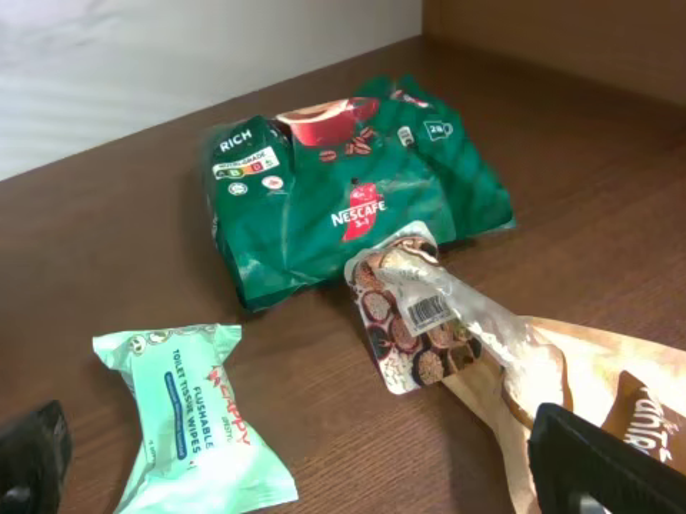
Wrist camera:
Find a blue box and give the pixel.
not in view
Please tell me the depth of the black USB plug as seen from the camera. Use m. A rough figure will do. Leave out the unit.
no black USB plug in view
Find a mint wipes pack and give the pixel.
<190, 414>
